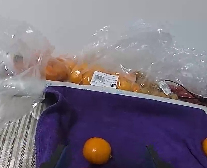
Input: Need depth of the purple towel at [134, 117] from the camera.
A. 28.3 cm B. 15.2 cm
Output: A. 28.3 cm
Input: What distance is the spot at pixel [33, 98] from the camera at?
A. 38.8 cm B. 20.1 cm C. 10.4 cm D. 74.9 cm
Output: B. 20.1 cm
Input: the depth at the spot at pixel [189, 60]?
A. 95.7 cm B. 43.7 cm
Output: B. 43.7 cm
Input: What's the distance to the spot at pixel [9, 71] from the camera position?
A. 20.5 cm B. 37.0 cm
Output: A. 20.5 cm
